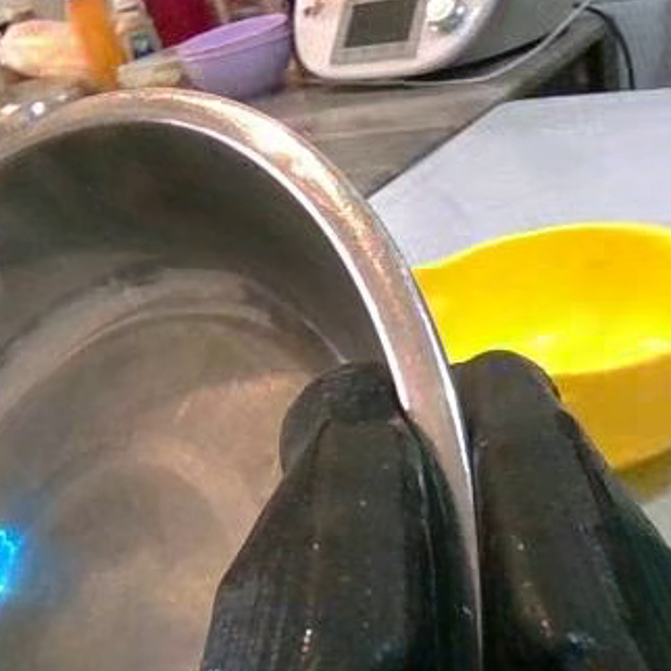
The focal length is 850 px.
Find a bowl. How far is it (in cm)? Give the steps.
Pixel: (240, 57)
Endpoints: (190, 77), (291, 44)
Apparent size = sqrt((291 - 190)^2 + (77 - 44)^2) = 106 px
Physical size ≈ 12.9 cm
Distance from the camera = focal length * physical size / apparent size = 850 * 12.9 / 106 = 103.4 cm
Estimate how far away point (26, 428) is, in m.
0.170
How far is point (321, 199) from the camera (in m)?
0.096
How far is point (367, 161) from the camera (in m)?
0.689
